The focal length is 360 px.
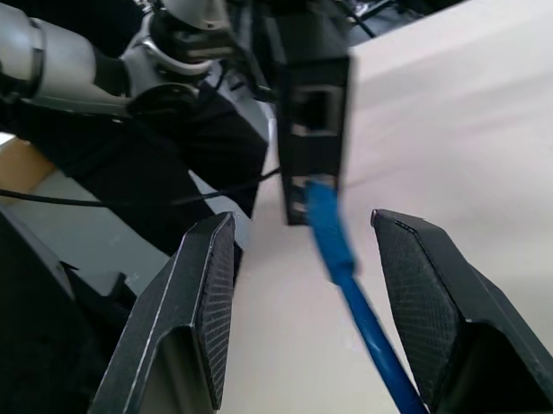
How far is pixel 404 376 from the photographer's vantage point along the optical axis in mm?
70

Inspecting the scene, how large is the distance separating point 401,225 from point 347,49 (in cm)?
5.1

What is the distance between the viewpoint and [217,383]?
0.228 ft

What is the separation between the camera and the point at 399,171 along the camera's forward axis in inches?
11.28

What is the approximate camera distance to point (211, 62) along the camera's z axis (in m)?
0.315

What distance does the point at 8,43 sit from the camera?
24.4 centimetres

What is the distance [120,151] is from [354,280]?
648 mm

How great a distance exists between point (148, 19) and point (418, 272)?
30.4 cm

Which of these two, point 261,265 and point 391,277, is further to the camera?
point 261,265

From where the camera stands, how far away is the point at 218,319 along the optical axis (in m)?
0.073

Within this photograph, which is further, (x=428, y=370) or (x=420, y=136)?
(x=420, y=136)

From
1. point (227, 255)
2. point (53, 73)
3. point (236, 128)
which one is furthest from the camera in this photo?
point (236, 128)

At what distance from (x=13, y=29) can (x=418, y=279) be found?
31.3 cm

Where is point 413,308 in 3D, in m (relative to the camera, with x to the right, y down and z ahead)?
(0.030, 0.022, 0.077)

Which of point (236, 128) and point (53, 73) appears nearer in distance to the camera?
point (53, 73)

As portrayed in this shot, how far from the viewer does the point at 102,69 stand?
29.3 cm

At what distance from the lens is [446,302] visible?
0.206 feet

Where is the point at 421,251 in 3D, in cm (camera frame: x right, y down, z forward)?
(3.0, 0.9, 7.3)

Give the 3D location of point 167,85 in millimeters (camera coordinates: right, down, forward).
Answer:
(-96, -107, 309)

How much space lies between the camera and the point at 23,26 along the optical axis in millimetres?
255

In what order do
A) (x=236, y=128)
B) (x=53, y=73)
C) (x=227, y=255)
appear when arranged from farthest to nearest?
(x=236, y=128)
(x=53, y=73)
(x=227, y=255)

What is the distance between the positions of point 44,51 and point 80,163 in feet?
1.325

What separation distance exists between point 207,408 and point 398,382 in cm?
3.8
